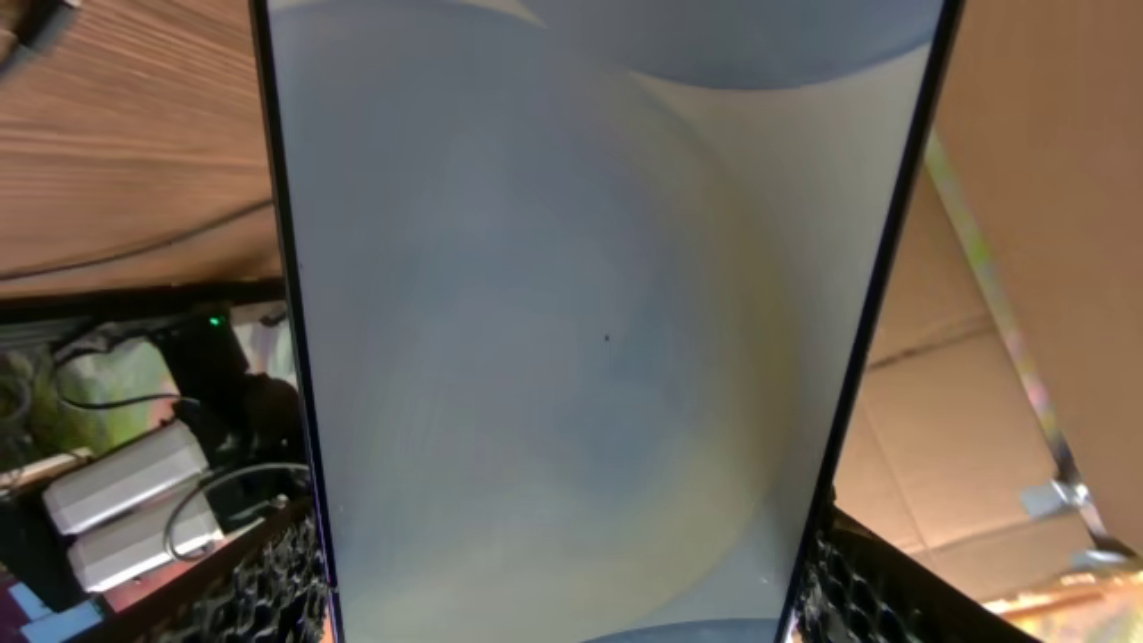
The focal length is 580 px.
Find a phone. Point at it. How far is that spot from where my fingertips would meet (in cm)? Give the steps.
Where the fingertips would meet: at (567, 527), depth ~ 9.5 cm
Phone: at (593, 179), depth ~ 6.9 cm
Forward = object depth - fingertip depth = 6.9 - 9.5 = -2.6 cm
Right of the fingertips ~ 0.3 cm
Down from the fingertips ~ -5.1 cm
Distance = sqrt(forward**2 + right**2 + down**2) = sqrt((-2.6)**2 + 0.3**2 + (-5.1)**2) = 5.7 cm
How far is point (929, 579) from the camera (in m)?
0.07
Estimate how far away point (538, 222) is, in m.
0.07
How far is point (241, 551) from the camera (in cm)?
7.2
